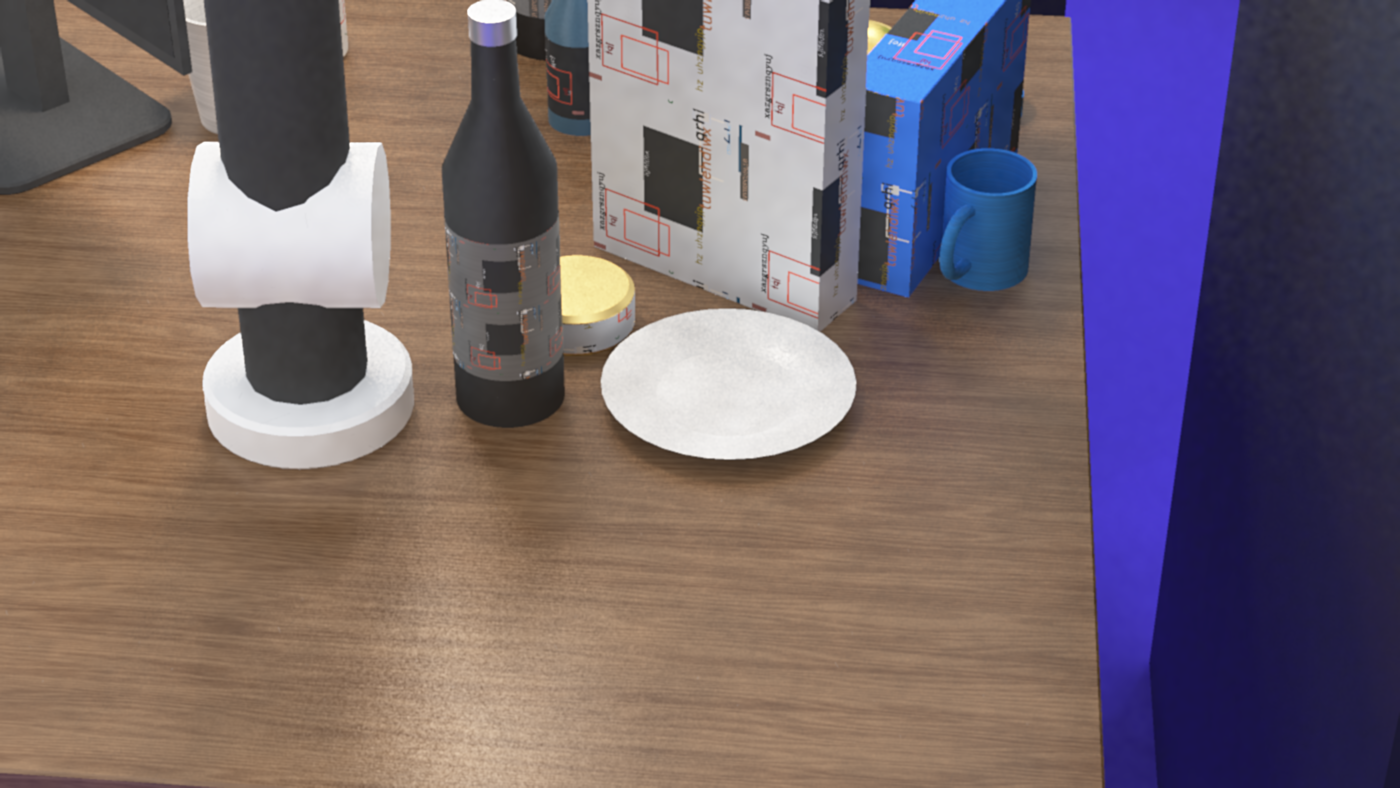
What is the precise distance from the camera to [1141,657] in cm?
276.1

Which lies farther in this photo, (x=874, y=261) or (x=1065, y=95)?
(x=1065, y=95)

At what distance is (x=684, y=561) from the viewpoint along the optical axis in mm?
1721

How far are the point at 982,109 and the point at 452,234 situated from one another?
1.516ft

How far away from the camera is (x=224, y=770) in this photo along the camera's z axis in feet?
5.139

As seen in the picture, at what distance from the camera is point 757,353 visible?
1.899 meters

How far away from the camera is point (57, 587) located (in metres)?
1.699

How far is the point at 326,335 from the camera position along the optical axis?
1.772 metres

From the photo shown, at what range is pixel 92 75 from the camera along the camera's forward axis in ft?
7.237

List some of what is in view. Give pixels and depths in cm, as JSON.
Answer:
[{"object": "box", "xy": [930, 120], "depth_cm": 189.8}, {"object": "bottle", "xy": [502, 241], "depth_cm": 174.5}]

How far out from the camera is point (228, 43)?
65.08 inches

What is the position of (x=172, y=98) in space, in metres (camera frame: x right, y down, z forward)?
(-0.433, -0.243, 2.196)

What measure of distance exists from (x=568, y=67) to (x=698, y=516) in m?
0.502

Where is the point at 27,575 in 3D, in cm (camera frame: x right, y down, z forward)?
(-43.0, 11.6, 170.8)

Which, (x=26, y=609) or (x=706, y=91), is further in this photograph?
(x=706, y=91)

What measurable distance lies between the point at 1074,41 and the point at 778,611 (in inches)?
89.74

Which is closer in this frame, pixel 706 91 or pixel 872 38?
pixel 706 91

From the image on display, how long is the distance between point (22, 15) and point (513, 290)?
583mm
